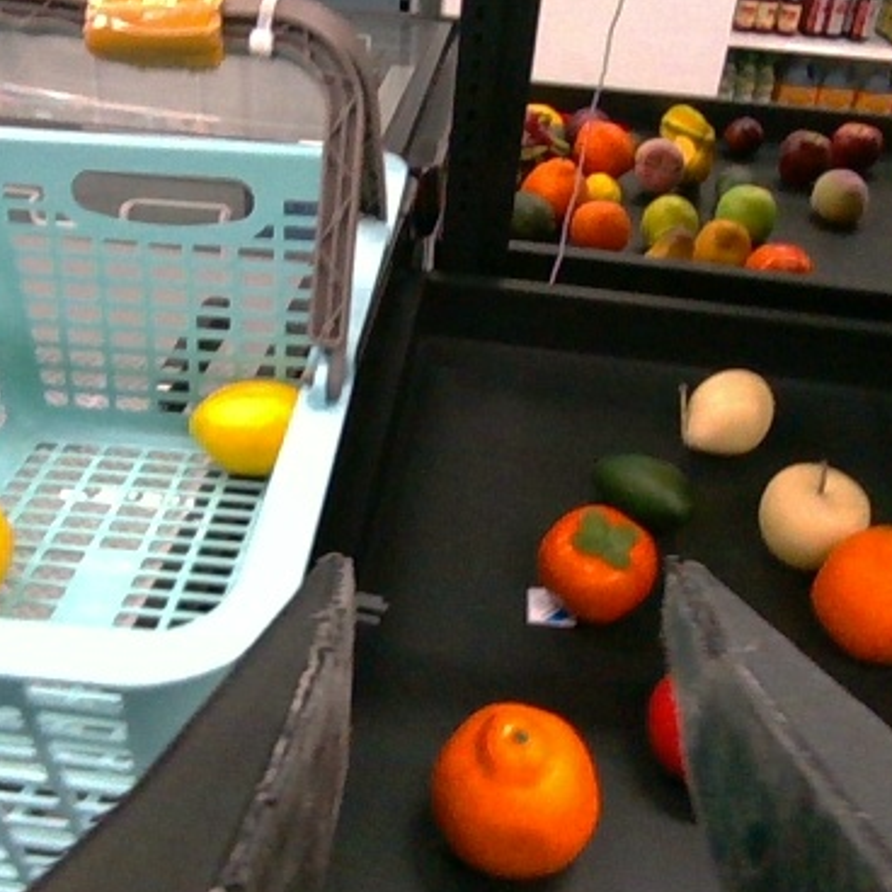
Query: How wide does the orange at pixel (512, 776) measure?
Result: about 0.093 metres
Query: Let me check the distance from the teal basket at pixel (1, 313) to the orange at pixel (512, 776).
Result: about 0.403 metres
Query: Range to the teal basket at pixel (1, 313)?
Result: about 0.587 metres
